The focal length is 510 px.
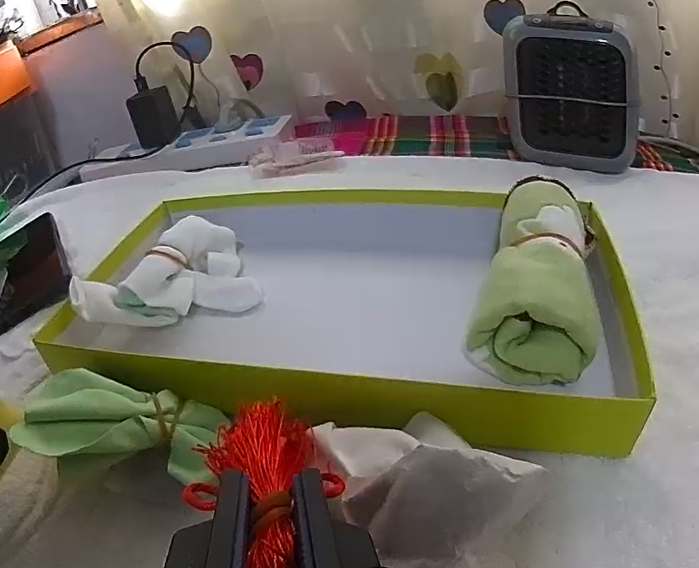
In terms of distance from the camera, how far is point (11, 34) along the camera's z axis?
19.43 inches

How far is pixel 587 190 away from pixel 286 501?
0.34 m

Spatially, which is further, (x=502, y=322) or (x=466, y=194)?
(x=466, y=194)

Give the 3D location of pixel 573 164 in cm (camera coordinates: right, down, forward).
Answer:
(19.3, -10.6, 39.6)

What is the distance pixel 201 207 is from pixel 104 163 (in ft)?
0.97

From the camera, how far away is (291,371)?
17.8 cm

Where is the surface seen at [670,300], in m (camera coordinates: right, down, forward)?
(0.183, 0.002, 0.244)

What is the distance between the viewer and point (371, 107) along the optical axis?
56.0 centimetres

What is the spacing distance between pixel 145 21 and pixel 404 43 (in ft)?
0.96

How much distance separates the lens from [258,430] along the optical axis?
13.4 centimetres

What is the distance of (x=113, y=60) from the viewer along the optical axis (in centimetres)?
57.0

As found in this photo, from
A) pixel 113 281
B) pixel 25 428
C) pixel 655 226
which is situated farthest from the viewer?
pixel 655 226

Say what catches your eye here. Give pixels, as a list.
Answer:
- tray (332, 373)

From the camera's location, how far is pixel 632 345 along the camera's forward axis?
182 mm

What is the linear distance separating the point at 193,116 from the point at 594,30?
1.478ft

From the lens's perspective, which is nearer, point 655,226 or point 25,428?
point 25,428

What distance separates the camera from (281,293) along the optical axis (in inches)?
10.75

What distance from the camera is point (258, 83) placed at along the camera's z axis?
22.57 inches
